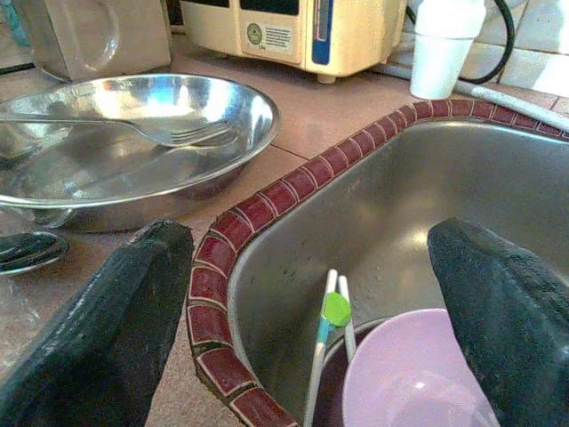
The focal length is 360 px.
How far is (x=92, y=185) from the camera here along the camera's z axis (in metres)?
0.218

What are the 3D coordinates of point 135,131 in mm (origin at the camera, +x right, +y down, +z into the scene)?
(-107, -56, 255)

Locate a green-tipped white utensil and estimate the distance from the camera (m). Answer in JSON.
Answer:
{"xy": [336, 309], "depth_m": 0.277}

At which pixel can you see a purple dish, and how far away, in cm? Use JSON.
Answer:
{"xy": [409, 377], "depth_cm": 24.7}

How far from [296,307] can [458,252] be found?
0.601ft

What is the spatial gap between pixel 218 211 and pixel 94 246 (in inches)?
2.42

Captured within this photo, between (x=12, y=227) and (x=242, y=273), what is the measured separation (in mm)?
114

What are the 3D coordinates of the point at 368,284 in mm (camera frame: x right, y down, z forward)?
(77, 69, 327)

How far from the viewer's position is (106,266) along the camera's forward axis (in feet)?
0.225

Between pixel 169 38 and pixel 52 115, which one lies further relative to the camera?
pixel 169 38

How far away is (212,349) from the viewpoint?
12.6cm

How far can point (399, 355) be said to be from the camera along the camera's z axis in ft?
0.830

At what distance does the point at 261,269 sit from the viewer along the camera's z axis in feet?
0.654

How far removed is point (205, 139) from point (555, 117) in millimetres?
286

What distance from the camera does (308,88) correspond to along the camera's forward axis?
352 millimetres

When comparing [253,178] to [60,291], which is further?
[253,178]

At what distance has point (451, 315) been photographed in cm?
8.8

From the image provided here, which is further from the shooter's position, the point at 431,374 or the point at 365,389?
the point at 431,374

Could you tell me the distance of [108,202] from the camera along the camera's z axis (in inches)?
5.83
